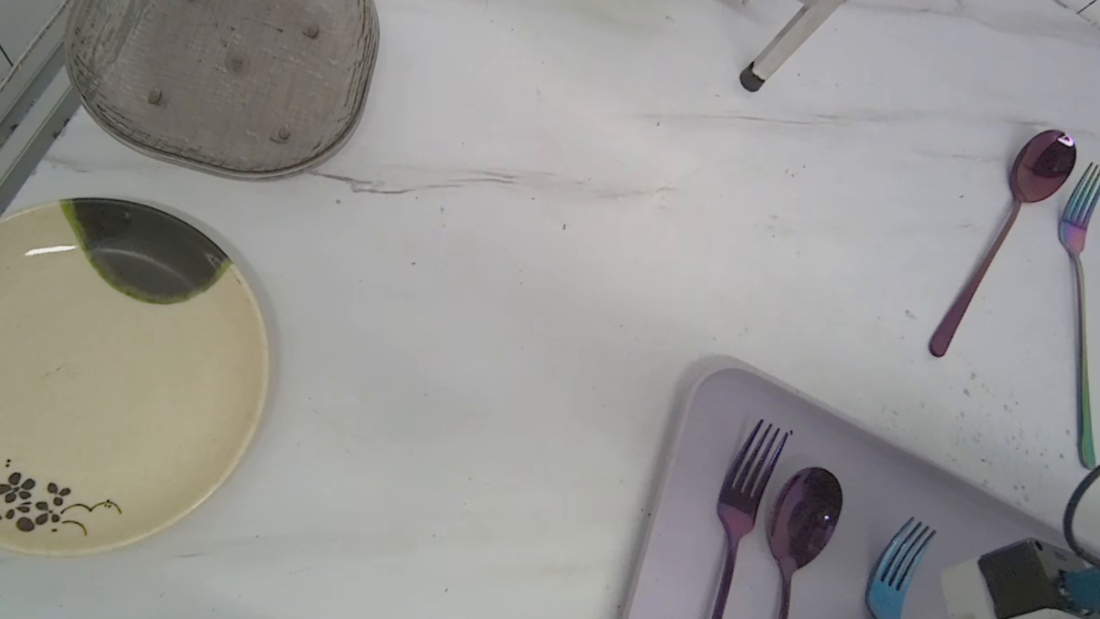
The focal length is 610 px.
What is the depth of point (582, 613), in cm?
31.2
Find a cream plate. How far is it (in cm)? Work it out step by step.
Position in the image: (78, 347)
Edge pixels: (74, 200), (74, 553)
Apparent size = 553 − 200 = 353 px
True size ≈ 14.9 cm
Distance from the camera = focal length × true size / apparent size = 610 × 14.9 / 353 = 25.7 cm
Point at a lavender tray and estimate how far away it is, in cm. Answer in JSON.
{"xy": [894, 487], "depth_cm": 37.1}
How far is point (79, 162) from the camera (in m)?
0.301
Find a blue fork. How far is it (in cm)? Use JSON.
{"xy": [906, 548], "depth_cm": 36.1}
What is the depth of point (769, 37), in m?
0.422
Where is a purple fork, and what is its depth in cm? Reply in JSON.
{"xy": [748, 479], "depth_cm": 34.3}
